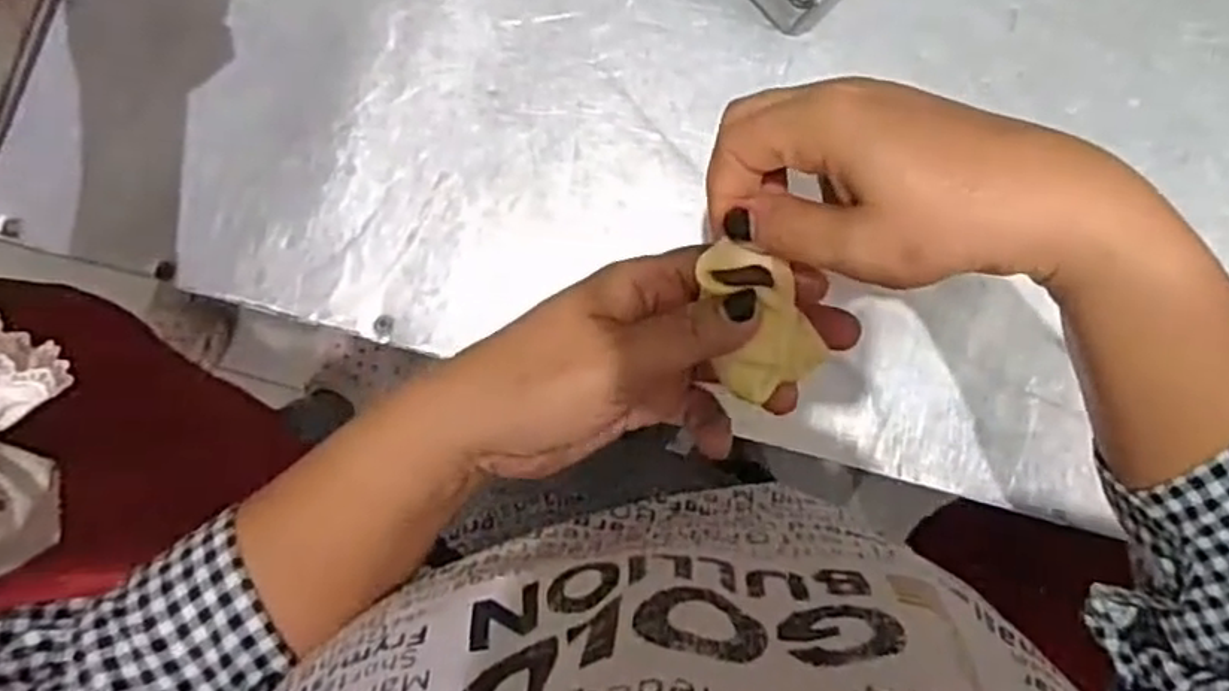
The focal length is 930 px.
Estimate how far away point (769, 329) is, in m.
0.325
